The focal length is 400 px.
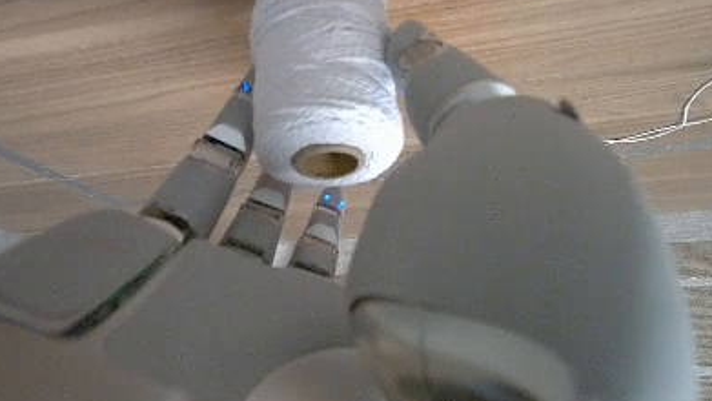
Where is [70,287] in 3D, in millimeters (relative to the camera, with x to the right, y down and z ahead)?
(-43, 12, 59)

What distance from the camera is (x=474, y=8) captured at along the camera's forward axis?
0.722ft

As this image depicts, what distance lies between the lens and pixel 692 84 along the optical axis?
0.312m

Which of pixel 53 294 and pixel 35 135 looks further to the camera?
pixel 35 135

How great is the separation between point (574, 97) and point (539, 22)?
0.338 feet

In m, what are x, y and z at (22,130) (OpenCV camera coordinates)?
(-0.265, -0.051, 0.301)

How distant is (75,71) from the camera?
242 mm

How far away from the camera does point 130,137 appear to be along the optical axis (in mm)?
324

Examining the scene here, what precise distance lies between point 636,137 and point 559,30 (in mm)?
205

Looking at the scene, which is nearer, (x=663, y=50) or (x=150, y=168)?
(x=663, y=50)

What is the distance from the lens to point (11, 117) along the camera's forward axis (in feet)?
0.928

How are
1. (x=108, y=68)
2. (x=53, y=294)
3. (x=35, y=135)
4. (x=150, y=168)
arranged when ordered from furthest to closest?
(x=150, y=168) → (x=35, y=135) → (x=108, y=68) → (x=53, y=294)

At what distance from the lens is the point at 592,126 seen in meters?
0.364

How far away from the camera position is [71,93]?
0.261 m

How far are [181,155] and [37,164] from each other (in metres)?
0.137

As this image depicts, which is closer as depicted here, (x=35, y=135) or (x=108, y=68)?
(x=108, y=68)

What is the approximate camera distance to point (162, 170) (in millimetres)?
390

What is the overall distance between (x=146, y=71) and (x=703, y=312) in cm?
72.1

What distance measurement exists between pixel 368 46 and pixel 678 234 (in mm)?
695

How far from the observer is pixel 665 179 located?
499 millimetres

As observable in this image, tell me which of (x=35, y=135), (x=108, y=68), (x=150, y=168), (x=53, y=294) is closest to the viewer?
(x=53, y=294)

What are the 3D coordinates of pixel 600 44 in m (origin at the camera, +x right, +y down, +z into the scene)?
(0.154, -0.092, 0.260)

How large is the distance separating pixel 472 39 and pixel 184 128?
22.5 cm
